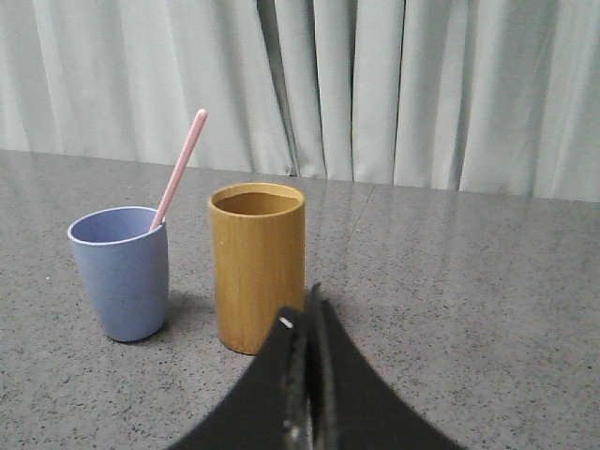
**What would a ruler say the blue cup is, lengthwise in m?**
About 0.120 metres.

